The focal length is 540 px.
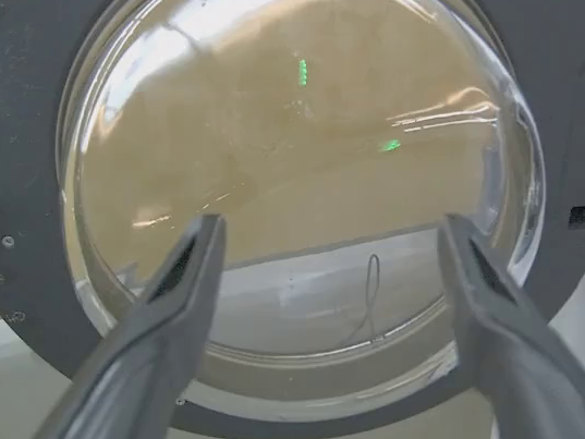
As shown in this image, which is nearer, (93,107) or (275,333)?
(93,107)

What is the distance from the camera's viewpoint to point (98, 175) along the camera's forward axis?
33.0cm

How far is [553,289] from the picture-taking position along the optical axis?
0.391m

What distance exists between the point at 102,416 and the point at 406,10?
0.282 meters

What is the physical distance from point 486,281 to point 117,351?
59mm

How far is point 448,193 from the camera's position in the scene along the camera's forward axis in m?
0.335

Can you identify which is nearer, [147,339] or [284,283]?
[147,339]

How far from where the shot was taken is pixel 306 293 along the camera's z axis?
0.355m

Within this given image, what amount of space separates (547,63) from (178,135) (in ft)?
0.761

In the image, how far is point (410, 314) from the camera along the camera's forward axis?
0.364 meters

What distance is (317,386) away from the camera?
362 millimetres

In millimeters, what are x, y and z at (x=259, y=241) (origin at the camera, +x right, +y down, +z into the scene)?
(-20, 14, 342)

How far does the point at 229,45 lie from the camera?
30.1 cm

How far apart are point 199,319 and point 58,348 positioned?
34.0cm

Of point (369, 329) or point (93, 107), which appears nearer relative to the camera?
point (93, 107)

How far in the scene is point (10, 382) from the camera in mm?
890

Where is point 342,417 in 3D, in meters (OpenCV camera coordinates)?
(0.033, 0.129, 0.350)

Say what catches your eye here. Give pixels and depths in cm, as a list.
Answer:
- washing machine door (7, 52): 30.6 cm
